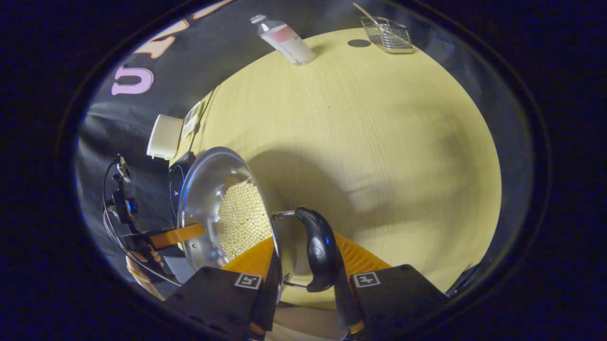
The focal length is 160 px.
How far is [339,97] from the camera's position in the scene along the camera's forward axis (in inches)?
8.82

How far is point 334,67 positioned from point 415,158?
0.252 metres

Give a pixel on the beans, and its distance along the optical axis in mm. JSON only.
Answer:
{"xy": [242, 218], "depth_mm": 237}

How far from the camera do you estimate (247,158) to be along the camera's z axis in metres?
0.301

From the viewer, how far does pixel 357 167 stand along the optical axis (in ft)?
0.659

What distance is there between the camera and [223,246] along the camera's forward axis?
250 millimetres

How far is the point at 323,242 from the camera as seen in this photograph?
97 millimetres

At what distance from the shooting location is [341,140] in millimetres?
216

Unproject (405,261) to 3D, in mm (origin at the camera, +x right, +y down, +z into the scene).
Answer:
(143, 140, 146)

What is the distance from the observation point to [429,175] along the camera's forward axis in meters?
0.152

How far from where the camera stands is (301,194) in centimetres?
23.4

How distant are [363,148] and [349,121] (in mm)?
53

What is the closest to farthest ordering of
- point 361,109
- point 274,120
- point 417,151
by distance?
point 417,151 < point 361,109 < point 274,120

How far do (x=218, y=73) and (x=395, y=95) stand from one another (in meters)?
0.600

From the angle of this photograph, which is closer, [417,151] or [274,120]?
[417,151]

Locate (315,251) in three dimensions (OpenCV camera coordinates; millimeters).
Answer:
(8, 62, 96)

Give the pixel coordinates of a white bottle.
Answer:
(286, 40)

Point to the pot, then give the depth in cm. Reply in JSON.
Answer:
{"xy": [213, 199], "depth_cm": 26.4}

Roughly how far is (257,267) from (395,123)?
245mm

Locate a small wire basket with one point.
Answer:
(389, 33)

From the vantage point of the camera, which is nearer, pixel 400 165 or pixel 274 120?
pixel 400 165
